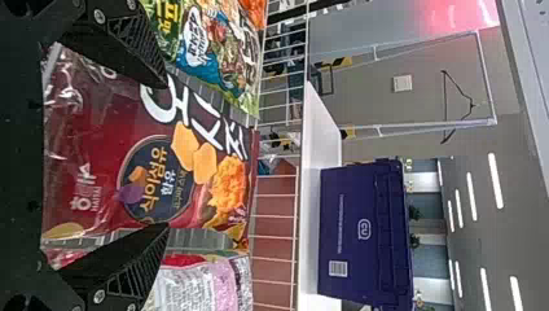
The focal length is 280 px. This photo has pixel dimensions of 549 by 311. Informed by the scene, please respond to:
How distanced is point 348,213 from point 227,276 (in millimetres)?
890

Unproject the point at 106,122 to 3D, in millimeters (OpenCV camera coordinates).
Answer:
(-115, -21, 187)

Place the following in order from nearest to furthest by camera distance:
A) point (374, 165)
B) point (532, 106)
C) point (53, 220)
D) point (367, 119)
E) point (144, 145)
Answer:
point (53, 220)
point (144, 145)
point (532, 106)
point (374, 165)
point (367, 119)

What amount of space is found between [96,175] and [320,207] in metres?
1.034

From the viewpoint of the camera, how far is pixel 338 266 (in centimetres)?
104.3

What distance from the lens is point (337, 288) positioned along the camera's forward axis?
102.1cm

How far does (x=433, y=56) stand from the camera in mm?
2031

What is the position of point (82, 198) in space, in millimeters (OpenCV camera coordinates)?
(-122, 28, 173)

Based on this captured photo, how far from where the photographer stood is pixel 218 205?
0.279 metres

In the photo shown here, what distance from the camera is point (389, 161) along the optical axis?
3.537 feet

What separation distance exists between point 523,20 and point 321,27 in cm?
181.9

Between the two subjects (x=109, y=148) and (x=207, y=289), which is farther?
(x=207, y=289)

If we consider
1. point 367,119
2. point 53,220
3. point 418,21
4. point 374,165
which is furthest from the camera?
point 367,119

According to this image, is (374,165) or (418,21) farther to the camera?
(418,21)

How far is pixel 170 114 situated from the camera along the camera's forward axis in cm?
23.3

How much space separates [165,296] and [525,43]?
1.432 ft

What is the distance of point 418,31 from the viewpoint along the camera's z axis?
69.63 inches

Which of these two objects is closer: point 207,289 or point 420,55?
point 207,289

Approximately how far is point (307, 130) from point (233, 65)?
2.471ft

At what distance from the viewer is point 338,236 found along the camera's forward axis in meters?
1.081

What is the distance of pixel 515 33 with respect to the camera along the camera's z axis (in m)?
0.317

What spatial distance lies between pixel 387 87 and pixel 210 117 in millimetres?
2095

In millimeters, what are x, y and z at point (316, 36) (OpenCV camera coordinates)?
(270, -837, 2001)
